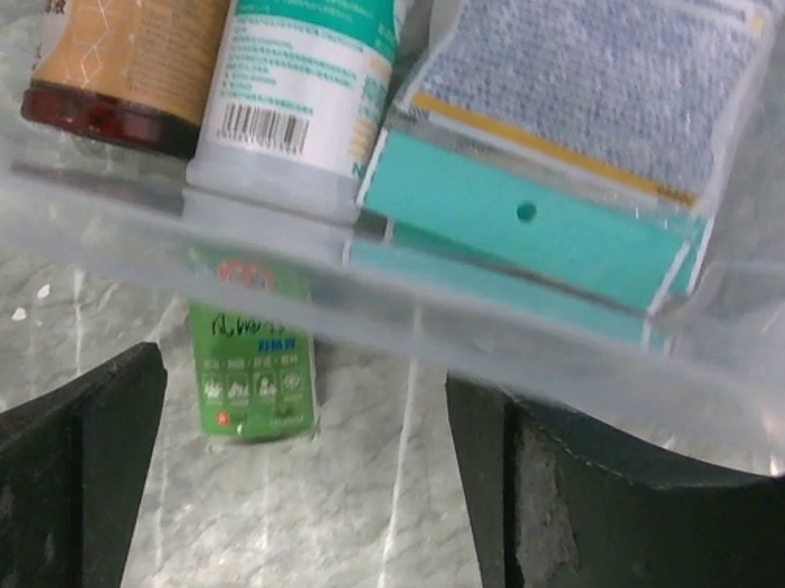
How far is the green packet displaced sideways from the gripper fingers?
18 millimetres left
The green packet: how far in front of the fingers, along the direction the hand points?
roughly 8 millimetres
